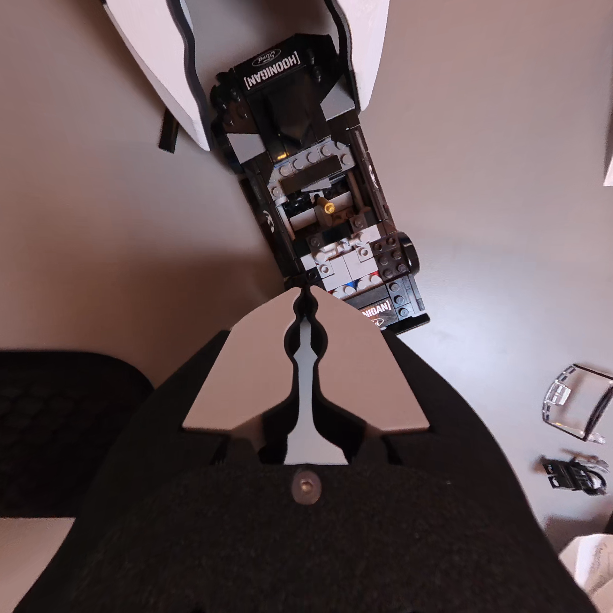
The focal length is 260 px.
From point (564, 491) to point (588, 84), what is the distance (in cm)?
28.5

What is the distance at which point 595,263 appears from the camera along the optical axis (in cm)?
16.9

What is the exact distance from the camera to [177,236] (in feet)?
0.55

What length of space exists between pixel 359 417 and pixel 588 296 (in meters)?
0.21

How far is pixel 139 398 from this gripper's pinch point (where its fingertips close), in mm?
141

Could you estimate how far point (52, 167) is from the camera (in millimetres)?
160

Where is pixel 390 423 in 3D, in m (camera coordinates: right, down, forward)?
(0.021, 0.029, 0.065)

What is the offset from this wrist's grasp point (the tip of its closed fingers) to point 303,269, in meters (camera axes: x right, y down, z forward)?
(-0.001, -0.013, 0.002)

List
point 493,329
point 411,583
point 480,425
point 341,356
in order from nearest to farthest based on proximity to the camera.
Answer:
1. point 411,583
2. point 480,425
3. point 341,356
4. point 493,329

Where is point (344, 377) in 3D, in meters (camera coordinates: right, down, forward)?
(0.011, 0.021, 0.077)

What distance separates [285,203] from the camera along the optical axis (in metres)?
0.14

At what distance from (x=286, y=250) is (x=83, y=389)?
16.4 centimetres

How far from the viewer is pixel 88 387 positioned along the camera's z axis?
6.74 inches

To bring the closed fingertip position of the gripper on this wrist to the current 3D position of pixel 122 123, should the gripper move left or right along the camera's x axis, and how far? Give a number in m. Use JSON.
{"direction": "left", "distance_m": 0.111}

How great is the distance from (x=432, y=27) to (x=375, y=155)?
70mm

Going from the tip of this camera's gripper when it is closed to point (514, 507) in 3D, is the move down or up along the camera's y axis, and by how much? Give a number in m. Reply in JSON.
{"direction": "down", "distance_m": 0.047}

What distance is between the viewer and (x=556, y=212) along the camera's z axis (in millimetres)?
163

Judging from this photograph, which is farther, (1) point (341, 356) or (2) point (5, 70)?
(2) point (5, 70)

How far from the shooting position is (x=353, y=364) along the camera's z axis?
3.23 inches

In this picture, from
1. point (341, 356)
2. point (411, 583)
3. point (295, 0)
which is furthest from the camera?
point (295, 0)

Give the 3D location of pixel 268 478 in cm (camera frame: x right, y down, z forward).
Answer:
(-0.8, 3.4, 5.1)

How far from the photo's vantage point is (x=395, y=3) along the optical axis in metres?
0.14

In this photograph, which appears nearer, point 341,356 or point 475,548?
point 475,548

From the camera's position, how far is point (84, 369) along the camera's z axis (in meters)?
0.17

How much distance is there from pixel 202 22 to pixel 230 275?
14.2cm

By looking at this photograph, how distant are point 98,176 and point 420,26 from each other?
20.9 cm

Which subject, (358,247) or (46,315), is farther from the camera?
(46,315)
